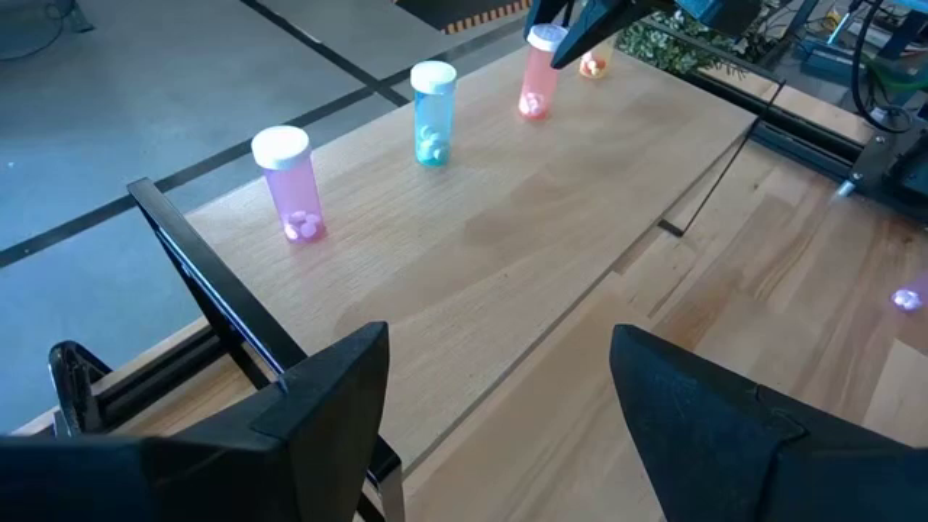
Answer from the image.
Question: Seen from the reverse side of a transparent slide of this photo, which side of the pink bottle at <290, 183> is the blue bottle at <432, 112> on: left or right?
Answer: left

Question: Is it wrong to say the blue bottle at <432, 112> isn't to the left of the pink bottle at <290, 183>?
Answer: no

